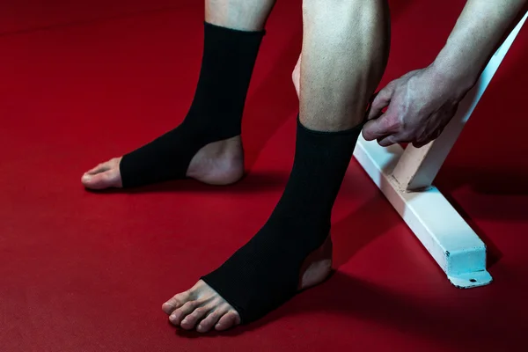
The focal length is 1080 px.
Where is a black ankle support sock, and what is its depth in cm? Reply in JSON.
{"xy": [288, 228], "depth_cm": 141.5}
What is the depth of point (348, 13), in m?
1.29
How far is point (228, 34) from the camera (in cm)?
156.7
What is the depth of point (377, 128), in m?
1.35
